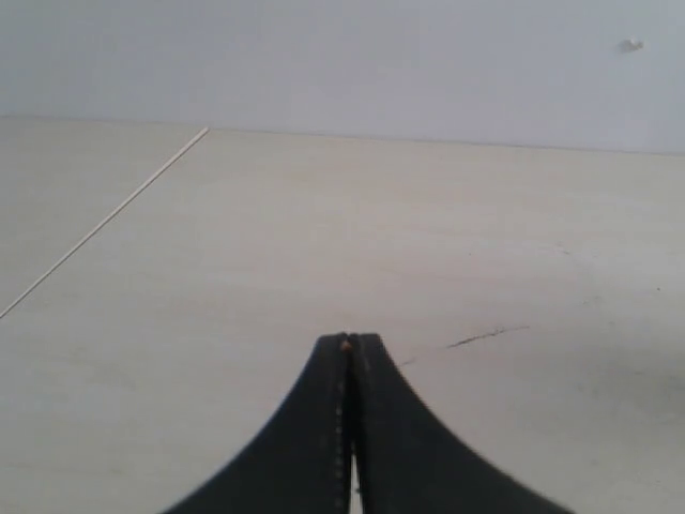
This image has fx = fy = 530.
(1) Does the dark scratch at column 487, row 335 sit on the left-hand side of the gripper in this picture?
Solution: Nope
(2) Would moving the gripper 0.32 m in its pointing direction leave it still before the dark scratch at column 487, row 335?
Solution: Nope
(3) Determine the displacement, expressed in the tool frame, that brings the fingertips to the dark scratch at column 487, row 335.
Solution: Right: 0.107 m / down: 0.136 m / forward: 0.239 m
